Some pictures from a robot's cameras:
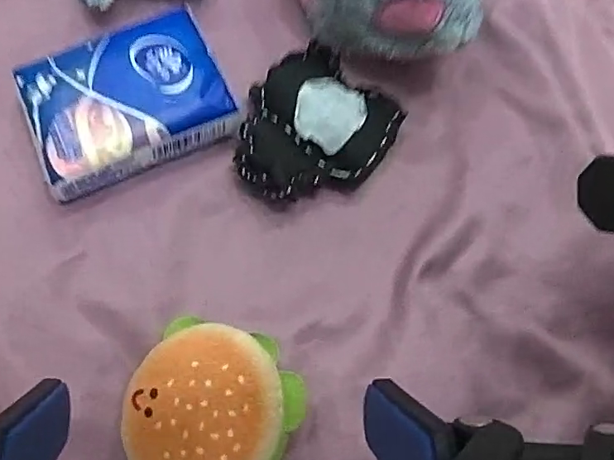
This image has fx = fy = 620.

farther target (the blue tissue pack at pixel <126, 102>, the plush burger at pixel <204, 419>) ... the blue tissue pack
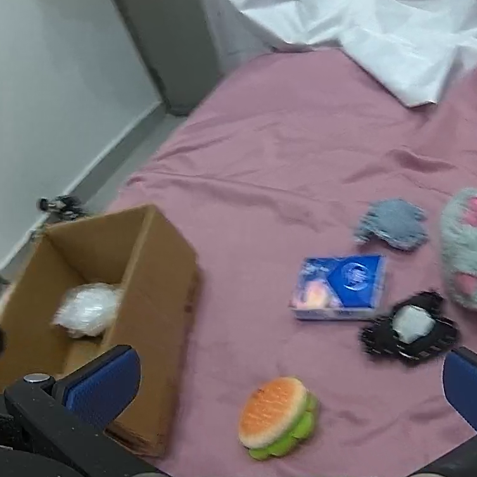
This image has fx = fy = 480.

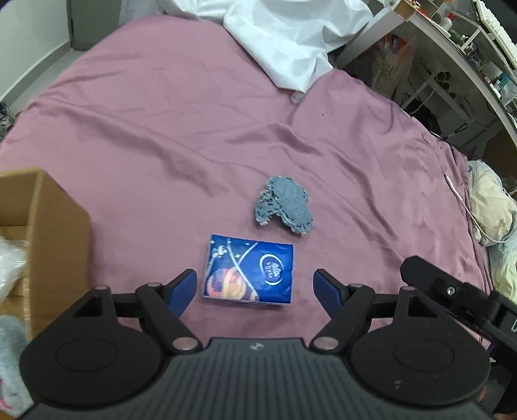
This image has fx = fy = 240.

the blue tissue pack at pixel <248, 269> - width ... 7 centimetres
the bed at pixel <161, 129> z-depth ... 24 centimetres
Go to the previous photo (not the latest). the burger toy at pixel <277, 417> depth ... 30 centimetres
